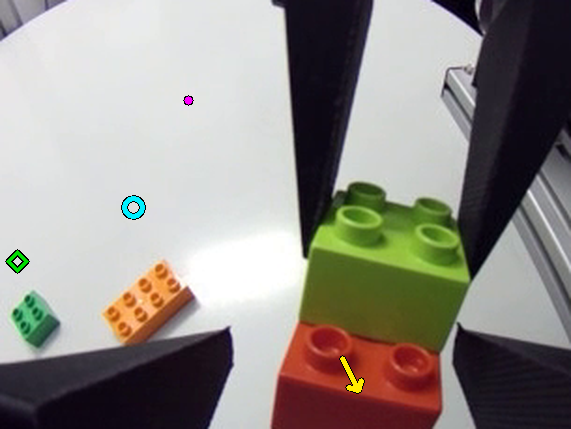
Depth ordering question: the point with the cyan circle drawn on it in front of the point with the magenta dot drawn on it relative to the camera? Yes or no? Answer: yes
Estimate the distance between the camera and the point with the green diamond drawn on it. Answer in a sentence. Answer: The picture puts the point with the green diamond drawn on it at a depth of 34.3 centimeters.
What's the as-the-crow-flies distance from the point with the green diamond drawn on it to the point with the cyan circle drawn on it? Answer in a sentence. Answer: As the crow flies, the point with the green diamond drawn on it to the point with the cyan circle drawn on it is 13.1 centimeters.
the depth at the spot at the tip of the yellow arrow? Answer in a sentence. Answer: The depth of the spot at the tip of the yellow arrow is 7.1 centimeters.
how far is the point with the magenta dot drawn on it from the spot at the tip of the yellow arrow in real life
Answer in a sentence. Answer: Between the spot at the tip of the yellow arrow and the point with the magenta dot drawn on it, the distance is 41.5 centimeters.
